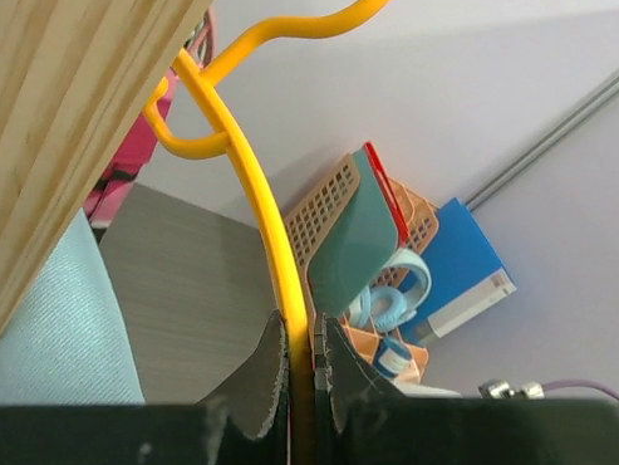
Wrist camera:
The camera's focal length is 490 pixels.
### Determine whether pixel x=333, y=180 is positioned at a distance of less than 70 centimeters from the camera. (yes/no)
no

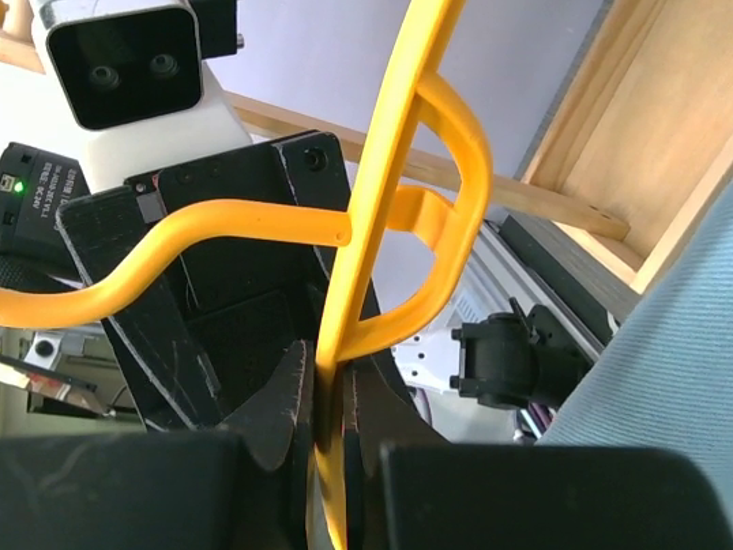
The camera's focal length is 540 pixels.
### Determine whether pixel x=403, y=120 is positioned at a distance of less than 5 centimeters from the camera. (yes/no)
no

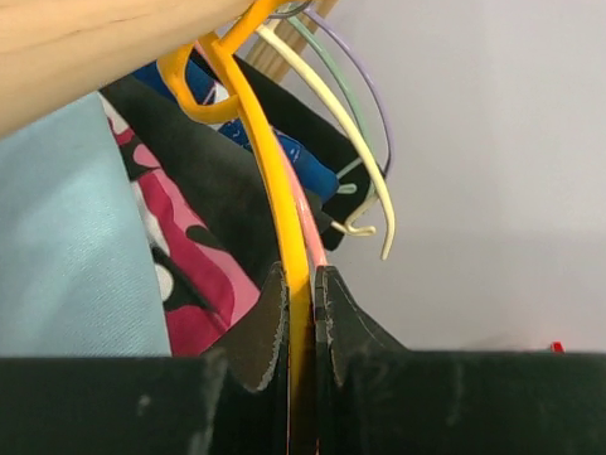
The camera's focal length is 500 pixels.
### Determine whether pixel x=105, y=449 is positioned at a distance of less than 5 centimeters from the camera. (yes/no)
yes

